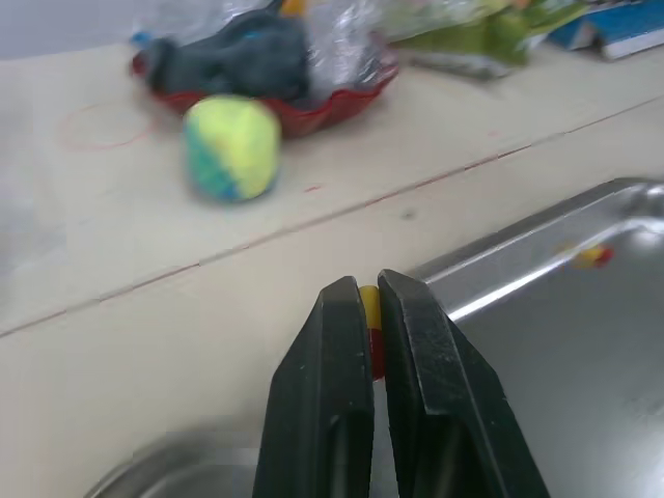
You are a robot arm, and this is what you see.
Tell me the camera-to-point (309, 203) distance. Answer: 291 mm
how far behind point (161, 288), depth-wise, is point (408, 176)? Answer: 83 mm
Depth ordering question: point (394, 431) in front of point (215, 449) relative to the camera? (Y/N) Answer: Y
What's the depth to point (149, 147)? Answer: 339 mm
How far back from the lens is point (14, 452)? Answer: 167 mm
